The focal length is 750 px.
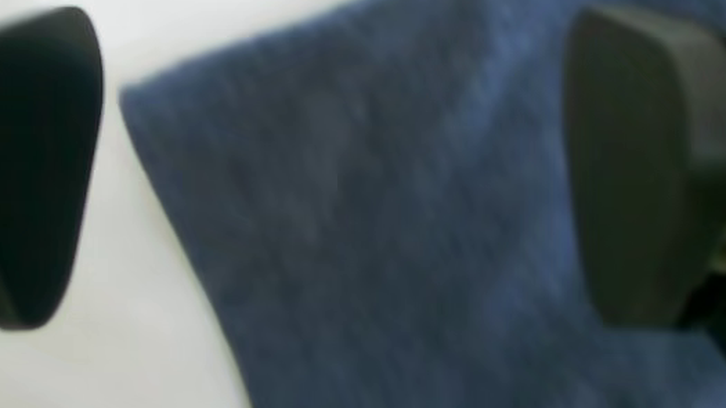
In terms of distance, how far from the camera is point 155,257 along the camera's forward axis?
15.5cm

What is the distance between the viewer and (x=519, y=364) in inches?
5.89

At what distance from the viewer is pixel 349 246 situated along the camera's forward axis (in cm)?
15.0

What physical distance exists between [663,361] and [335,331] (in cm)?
6.2

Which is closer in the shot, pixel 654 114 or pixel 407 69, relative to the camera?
pixel 654 114

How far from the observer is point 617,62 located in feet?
0.270

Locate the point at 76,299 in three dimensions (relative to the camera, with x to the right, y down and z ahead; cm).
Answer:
(-5.9, 1.9, 15.8)

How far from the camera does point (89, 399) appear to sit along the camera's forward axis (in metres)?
0.162

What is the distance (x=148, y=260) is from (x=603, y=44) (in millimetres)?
105

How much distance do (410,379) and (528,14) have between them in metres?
0.074

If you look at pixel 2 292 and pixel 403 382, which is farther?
pixel 403 382

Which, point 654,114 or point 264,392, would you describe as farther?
point 264,392

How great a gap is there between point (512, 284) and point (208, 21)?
7.9 centimetres

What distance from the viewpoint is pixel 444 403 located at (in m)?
0.153

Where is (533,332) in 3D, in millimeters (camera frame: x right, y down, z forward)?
(32, 24, 149)

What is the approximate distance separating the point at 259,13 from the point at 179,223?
0.045 metres

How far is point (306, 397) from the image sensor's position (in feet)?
0.511

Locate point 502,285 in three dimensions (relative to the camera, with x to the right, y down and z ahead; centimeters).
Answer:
(2.7, 1.5, 14.8)

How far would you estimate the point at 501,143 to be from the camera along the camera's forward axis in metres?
0.144

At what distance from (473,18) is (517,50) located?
1.0 cm

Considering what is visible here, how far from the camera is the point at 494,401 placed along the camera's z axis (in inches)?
5.96
